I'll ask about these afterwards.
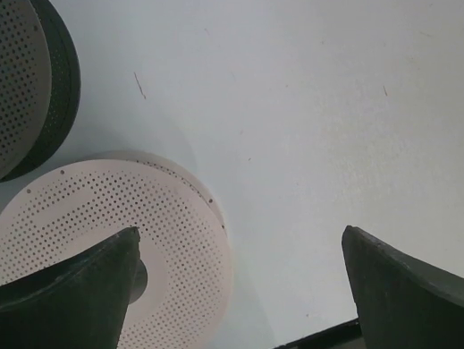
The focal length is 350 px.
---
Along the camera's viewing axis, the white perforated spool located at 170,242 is 0.28 m out.
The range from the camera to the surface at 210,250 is 0.29 m.
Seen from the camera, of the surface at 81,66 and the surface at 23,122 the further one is the surface at 81,66.
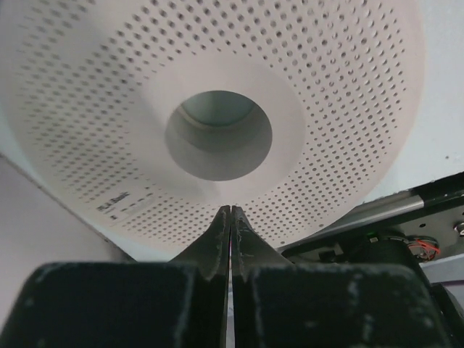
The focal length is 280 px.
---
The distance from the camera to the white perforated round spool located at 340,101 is 0.13 m.
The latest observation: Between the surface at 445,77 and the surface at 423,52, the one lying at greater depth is the surface at 445,77.
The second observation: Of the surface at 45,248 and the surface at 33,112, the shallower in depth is the surface at 33,112.
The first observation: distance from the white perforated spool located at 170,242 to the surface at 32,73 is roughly 0.16 m
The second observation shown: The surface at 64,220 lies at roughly 0.32 m from the camera.
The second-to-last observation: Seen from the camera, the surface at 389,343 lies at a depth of 0.10 m.
